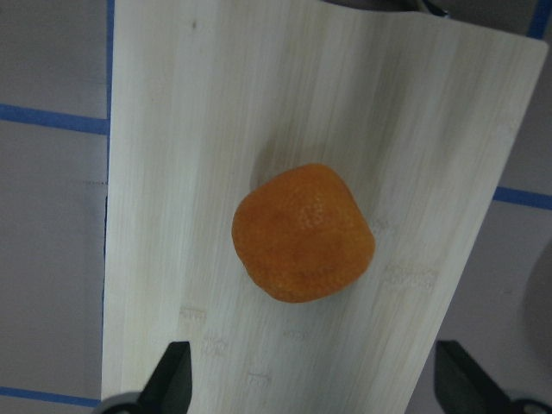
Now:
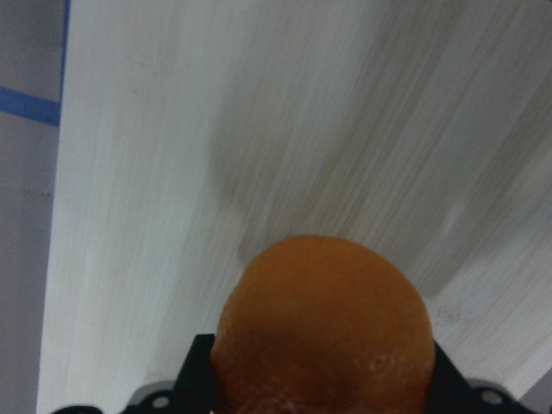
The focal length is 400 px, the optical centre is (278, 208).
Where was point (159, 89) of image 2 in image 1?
[165, 97]
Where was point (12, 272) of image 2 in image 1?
[80, 246]
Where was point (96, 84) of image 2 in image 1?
[128, 100]
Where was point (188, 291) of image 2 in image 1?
[201, 234]
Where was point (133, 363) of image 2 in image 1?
[170, 301]
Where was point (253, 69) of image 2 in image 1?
[218, 76]
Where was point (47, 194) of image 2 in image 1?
[101, 182]
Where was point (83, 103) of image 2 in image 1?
[121, 113]
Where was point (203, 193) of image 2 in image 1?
[200, 160]
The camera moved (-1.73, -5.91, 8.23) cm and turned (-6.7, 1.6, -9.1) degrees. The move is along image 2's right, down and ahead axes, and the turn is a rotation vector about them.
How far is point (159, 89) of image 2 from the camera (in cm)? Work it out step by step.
Same point in image 1: (165, 97)
Lens distortion: small
Without the rotation = (165, 97) rotated by (6.7, -1.6, 9.1) degrees = (172, 25)
Disparity in y = 25 - 89 = -64 px
Pixels from centre = 25 - 208 = -183 px
Depth = (focal length * move down - pixels from centre * move ahead) / disparity = (400 * (-5.91) - (-183) * 8.23) / (-64) = (-2364 - (-1506.09)) / (-64) = -857.91 / (-64) = 13.4 cm
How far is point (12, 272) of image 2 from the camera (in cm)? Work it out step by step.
Same point in image 1: (80, 246)
Lens distortion: small
Without the rotation = (80, 246) rotated by (6.7, -1.6, 9.1) degrees = (66, 166)
Disparity in y = 166 - 272 = -106 px
Pixels from centre = 166 - 208 = -42 px
Depth = (focal length * move down - pixels from centre * move ahead) / disparity = (400 * (-5.91) - (-42) * 8.23) / (-106) = (-2364 - (-345.66)) / (-106) = -2018.34 / (-106) = 19.0 cm
